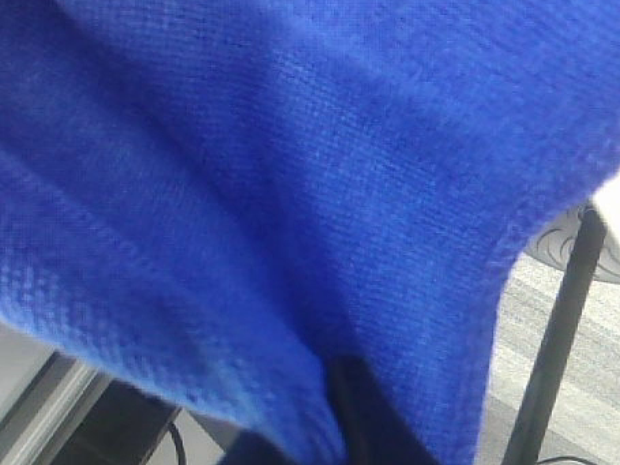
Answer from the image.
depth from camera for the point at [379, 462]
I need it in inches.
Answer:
about 3.3 inches
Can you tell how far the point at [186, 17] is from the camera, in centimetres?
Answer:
about 10.7 centimetres
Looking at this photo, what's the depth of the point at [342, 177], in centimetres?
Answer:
about 11.0 centimetres
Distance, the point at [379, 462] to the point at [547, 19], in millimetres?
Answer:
about 58 millimetres
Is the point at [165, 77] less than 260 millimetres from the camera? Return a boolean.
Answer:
true
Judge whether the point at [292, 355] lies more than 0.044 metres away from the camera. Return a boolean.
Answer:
true
